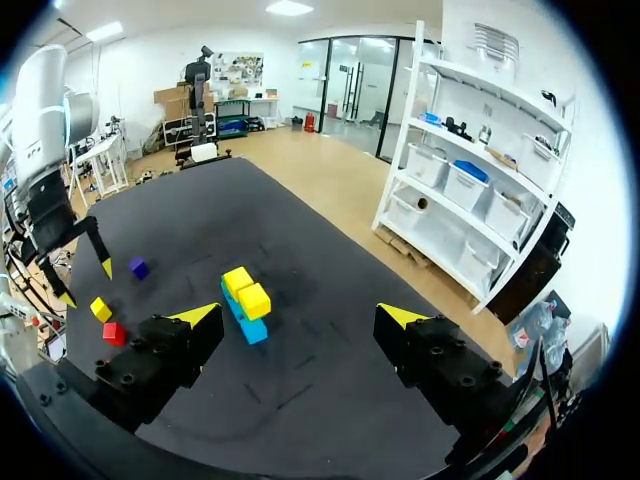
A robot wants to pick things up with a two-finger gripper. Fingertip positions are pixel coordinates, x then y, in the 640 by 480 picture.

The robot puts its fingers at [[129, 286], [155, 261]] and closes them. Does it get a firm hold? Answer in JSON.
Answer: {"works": true}

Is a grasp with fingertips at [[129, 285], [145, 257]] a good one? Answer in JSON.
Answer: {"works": true}

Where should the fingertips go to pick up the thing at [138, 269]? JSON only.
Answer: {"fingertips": [[130, 282], [153, 263]]}

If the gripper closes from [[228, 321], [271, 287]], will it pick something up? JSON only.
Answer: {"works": true}

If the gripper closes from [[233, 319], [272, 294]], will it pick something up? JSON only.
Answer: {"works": true}

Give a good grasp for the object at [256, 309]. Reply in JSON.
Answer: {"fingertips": [[224, 302], [271, 297]]}

